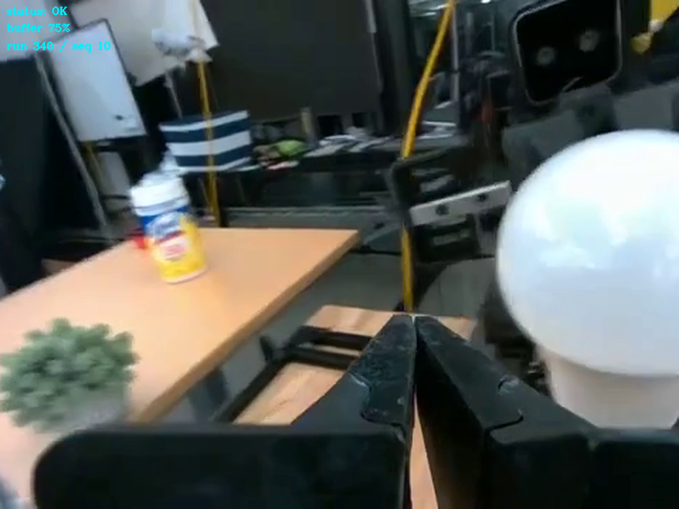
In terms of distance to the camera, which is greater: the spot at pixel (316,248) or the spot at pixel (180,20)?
the spot at pixel (180,20)

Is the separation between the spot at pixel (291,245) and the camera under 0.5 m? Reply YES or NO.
NO

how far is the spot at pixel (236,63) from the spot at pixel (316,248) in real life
2.96 m

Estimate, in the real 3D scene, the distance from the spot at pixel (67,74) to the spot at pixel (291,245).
3.72 m

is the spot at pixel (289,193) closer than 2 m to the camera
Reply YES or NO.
NO

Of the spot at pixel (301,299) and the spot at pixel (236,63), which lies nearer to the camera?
the spot at pixel (301,299)

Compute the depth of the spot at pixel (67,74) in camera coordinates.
3.83 m

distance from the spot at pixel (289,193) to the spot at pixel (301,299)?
2.87 m

